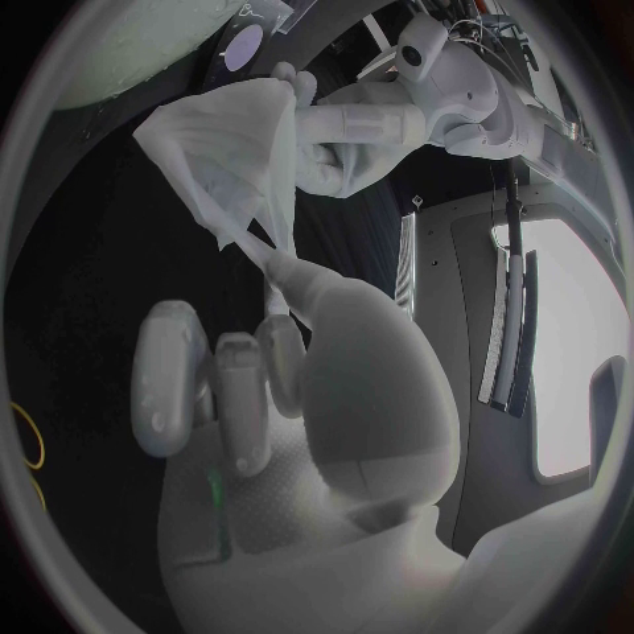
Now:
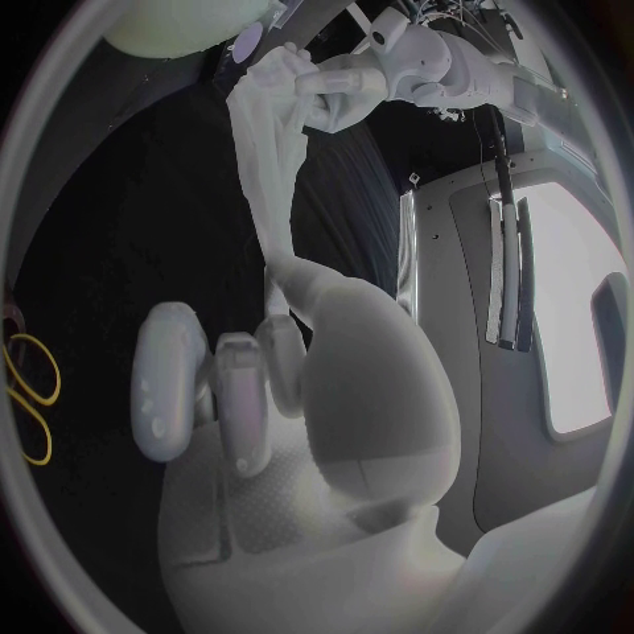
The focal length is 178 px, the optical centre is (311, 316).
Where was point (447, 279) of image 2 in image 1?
[443, 309]
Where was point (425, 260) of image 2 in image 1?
[423, 287]
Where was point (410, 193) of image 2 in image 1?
[412, 215]
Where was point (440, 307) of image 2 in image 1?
[434, 337]
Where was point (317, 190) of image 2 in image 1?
[317, 209]
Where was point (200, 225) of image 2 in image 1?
[188, 243]
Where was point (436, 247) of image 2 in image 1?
[435, 275]
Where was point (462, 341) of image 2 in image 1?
[454, 375]
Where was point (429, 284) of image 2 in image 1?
[425, 312]
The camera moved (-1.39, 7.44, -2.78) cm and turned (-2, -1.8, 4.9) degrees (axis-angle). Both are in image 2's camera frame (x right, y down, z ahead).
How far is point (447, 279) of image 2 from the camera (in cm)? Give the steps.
Match in image 1: (443, 309)
Lens distortion: too large to triangulate
Depth ≈ 138.5 cm
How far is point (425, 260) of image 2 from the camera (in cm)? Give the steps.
Match in image 1: (423, 287)
Lens distortion: too large to triangulate
Depth ≈ 166.4 cm
